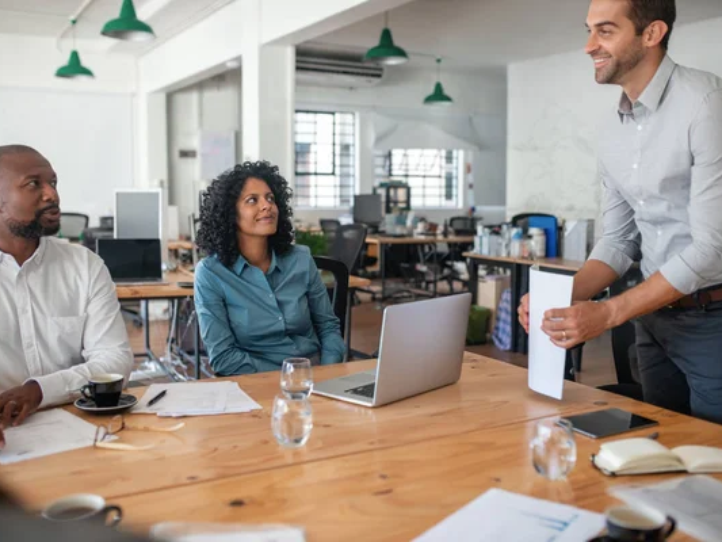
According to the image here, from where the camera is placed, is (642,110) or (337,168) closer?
(642,110)

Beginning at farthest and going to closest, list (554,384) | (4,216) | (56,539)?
1. (4,216)
2. (554,384)
3. (56,539)

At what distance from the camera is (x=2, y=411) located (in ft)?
5.56

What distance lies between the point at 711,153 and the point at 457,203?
10682 millimetres

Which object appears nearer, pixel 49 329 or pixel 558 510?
pixel 558 510

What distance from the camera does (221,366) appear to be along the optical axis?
100.0 inches

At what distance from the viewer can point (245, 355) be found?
8.49 ft

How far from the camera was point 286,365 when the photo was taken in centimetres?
188

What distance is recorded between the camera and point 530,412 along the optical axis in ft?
5.99

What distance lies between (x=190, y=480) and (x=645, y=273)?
1.47 meters

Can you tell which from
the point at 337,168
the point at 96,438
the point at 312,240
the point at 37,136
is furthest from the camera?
the point at 337,168

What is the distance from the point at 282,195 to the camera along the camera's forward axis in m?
3.08

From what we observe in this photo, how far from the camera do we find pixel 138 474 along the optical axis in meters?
1.40

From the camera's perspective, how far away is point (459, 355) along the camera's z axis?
2.07 m

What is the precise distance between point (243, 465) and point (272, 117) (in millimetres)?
5229

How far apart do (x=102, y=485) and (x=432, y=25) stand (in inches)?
297

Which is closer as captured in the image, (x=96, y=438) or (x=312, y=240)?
(x=96, y=438)

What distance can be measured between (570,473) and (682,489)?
20 centimetres

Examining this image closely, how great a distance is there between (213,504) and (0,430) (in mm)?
537

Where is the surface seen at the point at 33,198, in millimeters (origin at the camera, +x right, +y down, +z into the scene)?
(-989, -219, 2281)

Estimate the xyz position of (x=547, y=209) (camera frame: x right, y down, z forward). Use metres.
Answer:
(2.40, -0.79, 9.57)

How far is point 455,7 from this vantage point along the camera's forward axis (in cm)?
735

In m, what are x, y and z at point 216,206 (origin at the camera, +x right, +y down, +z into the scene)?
(-0.56, -0.25, 2.93)
